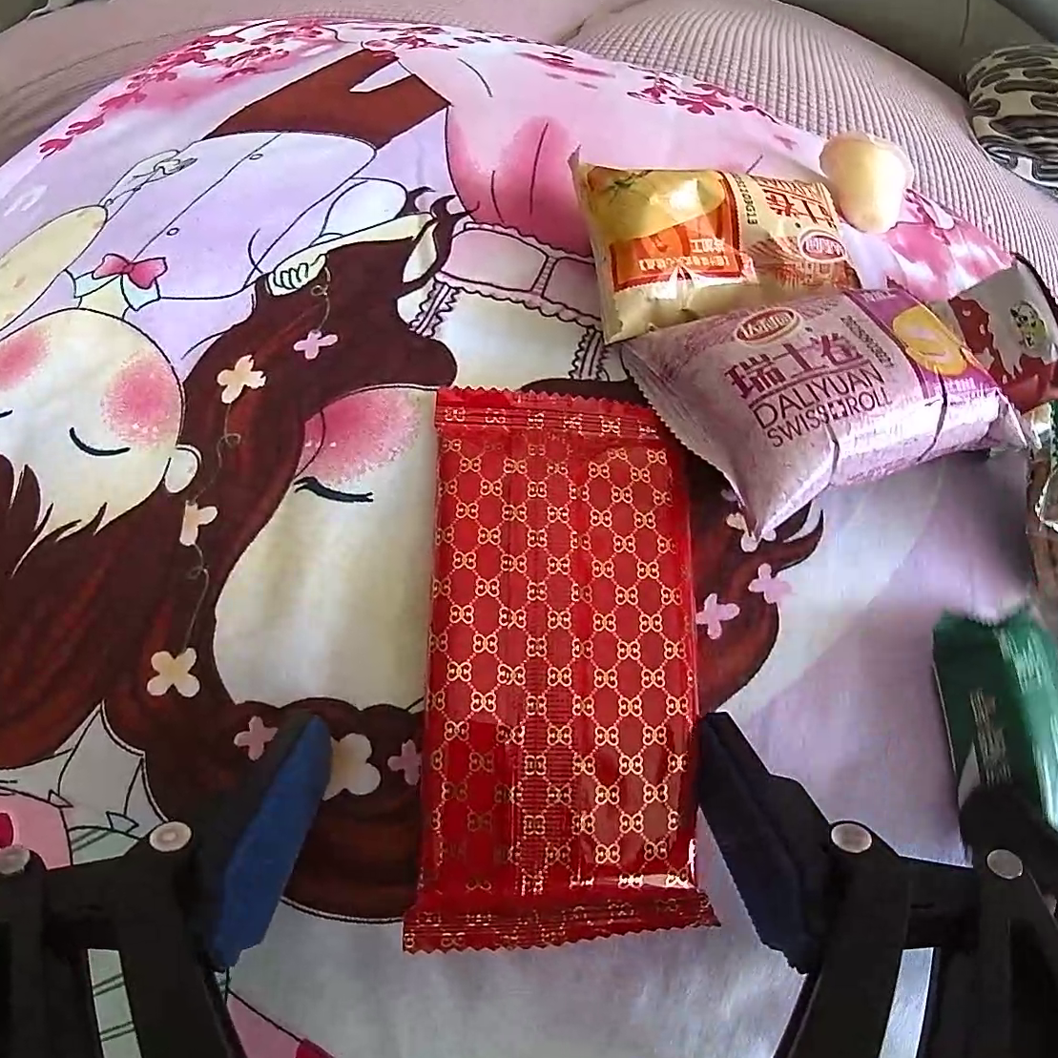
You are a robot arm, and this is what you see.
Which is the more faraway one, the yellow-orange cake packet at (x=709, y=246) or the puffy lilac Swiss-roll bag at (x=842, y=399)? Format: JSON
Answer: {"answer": "yellow-orange cake packet"}
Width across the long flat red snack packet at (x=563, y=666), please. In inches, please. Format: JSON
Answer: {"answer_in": 2.2}
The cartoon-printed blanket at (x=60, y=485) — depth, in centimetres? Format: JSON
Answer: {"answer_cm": 12.0}
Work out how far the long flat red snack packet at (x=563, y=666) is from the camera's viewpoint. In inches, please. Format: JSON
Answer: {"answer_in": 4.5}
